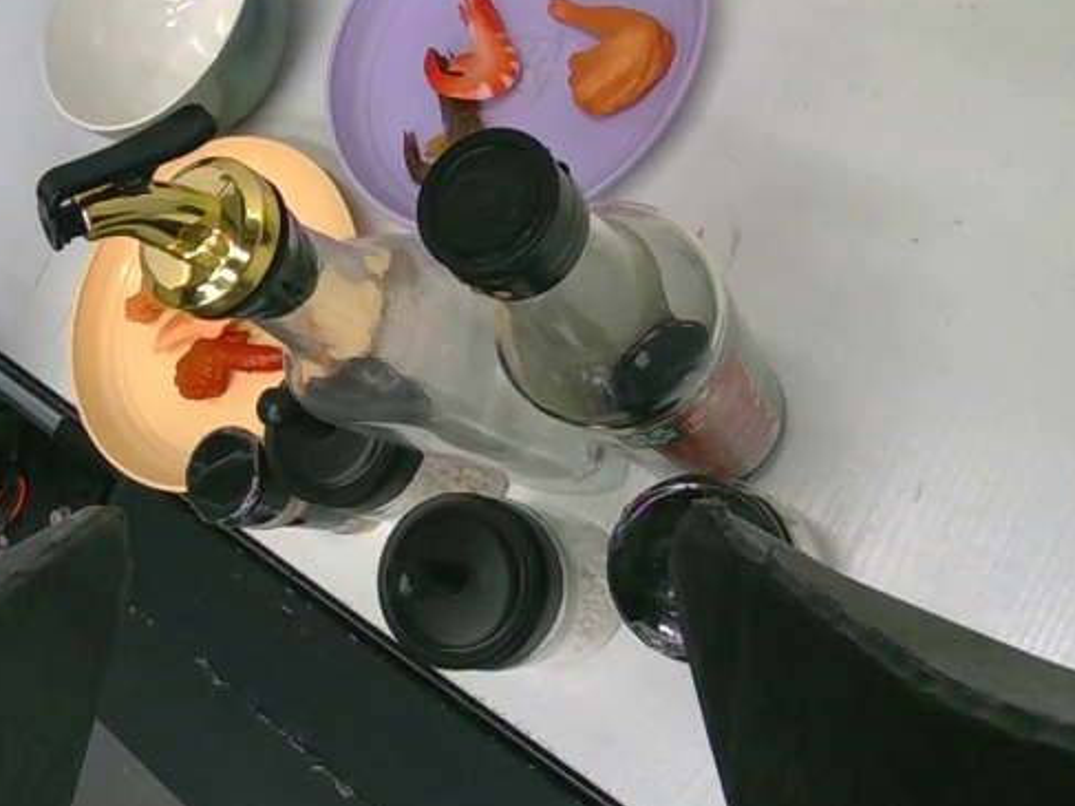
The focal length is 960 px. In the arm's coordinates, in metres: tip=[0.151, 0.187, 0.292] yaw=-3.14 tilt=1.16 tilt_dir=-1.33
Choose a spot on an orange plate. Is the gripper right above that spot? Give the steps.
Orange plate: at (142, 420)
Going straight down, the gripper lands at: (649, 566)
Gap right in the picture ~ -0.317 m
Gap up in the picture ~ 0.098 m
Picture right, in the arm's axes = (cos(yaw), sin(yaw)) = (cos(-3.14), sin(-3.14)) = (-1.000, -0.002)
Picture up, in the arm's axes = (-sin(yaw), cos(yaw)) = (0.002, -1.000)
Move = gap right * picture right + gap up * picture up = -0.317 * (-1.000, -0.002) + 0.098 * (0.002, -1.000) = (0.317, -0.097) m
New position = tip + move = (0.151, 0.187) + (0.317, -0.097) = (0.468, 0.090) m
Distance to move = sqrt(0.317**2 + (-0.097)**2) = 0.332 m
Lined up (within 0.02 m)? 0.332 >= 0.02, so no
